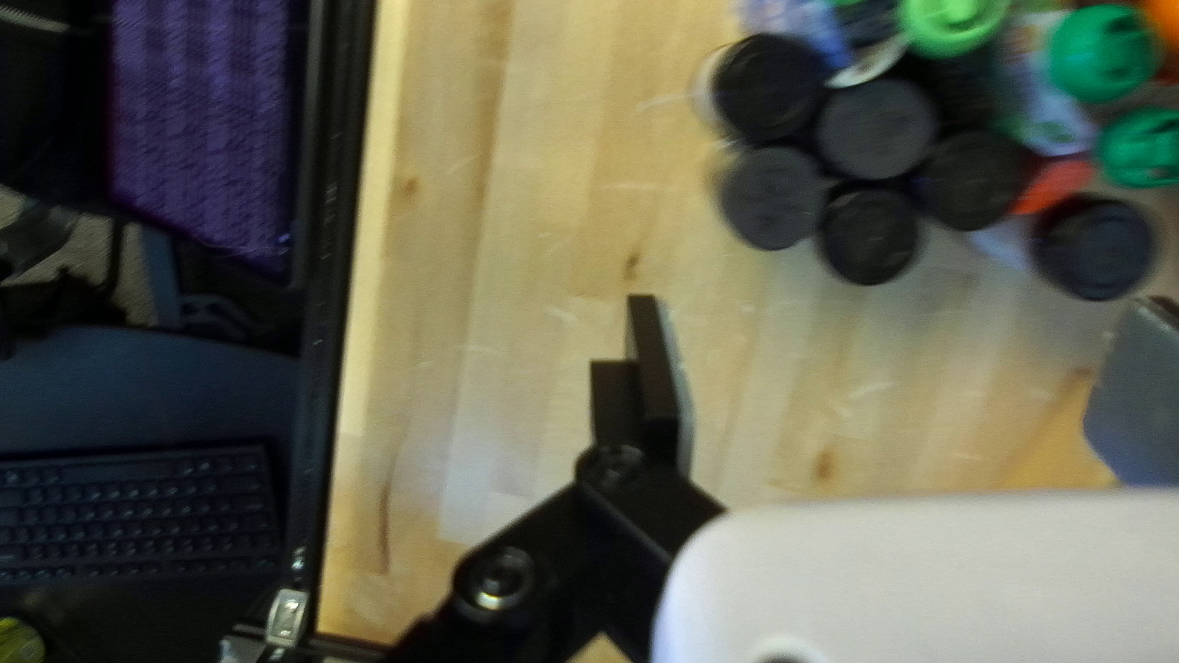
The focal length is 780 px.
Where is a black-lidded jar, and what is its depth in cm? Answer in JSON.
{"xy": [870, 236], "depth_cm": 33.5}
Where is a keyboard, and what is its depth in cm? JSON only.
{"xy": [117, 514], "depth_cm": 75.1}
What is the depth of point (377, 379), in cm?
48.6
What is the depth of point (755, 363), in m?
0.467
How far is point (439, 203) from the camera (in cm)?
45.3
